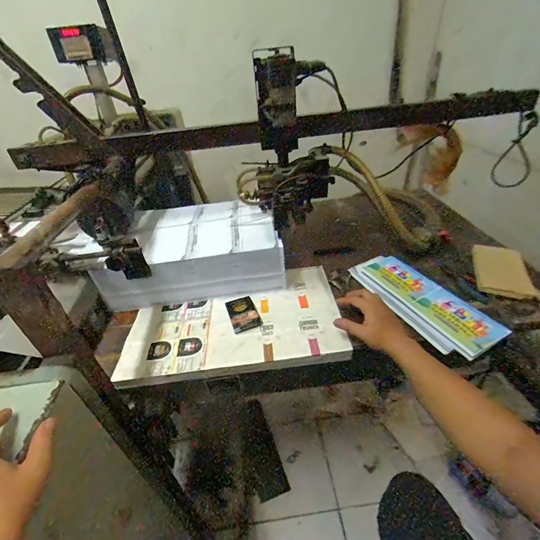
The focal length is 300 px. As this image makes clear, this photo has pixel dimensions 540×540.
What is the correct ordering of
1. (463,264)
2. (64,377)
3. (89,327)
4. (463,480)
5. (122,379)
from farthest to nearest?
(463,480) > (463,264) > (89,327) > (122,379) > (64,377)

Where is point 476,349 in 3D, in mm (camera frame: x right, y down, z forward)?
(378, 145, 547)

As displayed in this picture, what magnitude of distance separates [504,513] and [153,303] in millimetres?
1076

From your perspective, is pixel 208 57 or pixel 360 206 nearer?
pixel 360 206

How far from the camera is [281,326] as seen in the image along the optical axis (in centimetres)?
66.4

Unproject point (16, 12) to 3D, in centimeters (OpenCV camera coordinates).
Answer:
(-104.2, -106.1, 122.6)

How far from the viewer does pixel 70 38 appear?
2.536ft

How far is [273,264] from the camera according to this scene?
71.9 cm

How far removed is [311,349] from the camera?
60.7 centimetres

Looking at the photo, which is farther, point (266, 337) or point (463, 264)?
point (463, 264)

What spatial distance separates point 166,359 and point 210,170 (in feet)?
3.71

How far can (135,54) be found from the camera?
4.453ft

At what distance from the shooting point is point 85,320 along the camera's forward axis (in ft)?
2.15

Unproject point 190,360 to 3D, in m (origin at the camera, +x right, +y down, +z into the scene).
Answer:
(-0.163, 0.184, 0.610)

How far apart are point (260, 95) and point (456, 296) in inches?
24.49

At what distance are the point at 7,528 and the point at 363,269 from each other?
720 mm

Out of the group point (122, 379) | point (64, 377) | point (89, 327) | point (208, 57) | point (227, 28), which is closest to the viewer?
point (64, 377)

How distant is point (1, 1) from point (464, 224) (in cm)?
194.2

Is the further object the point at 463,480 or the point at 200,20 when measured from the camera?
the point at 200,20

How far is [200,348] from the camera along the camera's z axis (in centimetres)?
63.4

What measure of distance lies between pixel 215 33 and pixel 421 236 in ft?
3.75

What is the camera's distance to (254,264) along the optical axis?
2.353 feet

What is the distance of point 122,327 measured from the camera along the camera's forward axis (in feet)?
2.31
